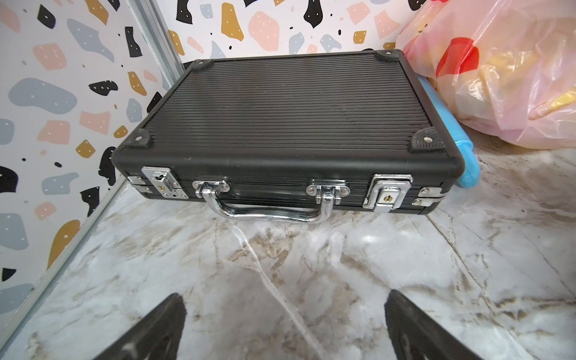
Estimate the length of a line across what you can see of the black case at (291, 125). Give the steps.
Real size ≈ 28.0 cm
Edge pixels: (145, 118), (449, 134)
Apparent size = sqrt((449 - 145)^2 + (134 - 118)^2) = 304 px
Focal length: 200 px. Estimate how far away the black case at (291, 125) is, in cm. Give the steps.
Depth = focal length * real size / apparent size = 200 * 28.0 / 304 = 18.4 cm
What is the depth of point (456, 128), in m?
0.196
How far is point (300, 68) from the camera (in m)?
0.245
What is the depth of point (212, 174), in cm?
16.4
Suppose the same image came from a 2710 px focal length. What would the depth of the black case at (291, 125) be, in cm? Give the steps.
Depth = focal length * real size / apparent size = 2710 * 28.0 / 304 = 249.6 cm
